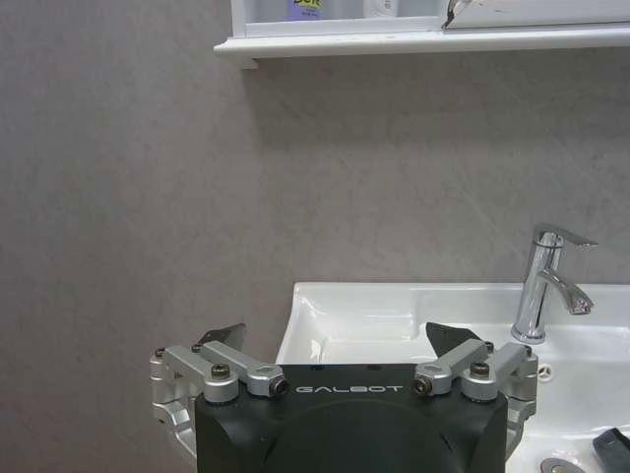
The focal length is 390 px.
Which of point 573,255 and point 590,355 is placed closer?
point 590,355

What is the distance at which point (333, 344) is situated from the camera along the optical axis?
637 mm

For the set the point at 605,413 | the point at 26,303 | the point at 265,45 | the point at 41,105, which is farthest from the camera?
the point at 26,303

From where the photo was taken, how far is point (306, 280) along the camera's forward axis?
70.4 centimetres

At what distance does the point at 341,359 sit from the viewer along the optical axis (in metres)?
0.61

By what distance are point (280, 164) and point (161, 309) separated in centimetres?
36.7

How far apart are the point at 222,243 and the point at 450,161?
414 mm

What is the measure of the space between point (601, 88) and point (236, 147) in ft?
1.88

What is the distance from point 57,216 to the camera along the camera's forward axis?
70.3cm

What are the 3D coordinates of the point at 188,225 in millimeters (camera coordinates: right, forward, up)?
(-230, 691, 31)

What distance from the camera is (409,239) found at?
26.29 inches

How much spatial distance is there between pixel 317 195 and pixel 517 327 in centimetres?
39.3

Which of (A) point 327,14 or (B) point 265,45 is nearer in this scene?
(B) point 265,45

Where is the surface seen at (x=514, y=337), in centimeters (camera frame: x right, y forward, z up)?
(32.1, 62.7, -15.5)

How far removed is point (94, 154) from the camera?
26.23 inches

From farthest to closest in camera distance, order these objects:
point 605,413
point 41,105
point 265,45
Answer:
point 41,105 → point 605,413 → point 265,45

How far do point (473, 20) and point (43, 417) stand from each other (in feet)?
3.59

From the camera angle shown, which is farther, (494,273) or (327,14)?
(494,273)

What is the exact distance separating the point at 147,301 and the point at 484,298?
62.1 centimetres

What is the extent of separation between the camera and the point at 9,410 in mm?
839

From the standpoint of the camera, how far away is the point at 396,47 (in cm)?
48.0

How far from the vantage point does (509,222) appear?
647 mm

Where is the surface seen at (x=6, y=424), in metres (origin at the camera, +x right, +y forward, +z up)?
(-0.690, 0.850, -0.403)
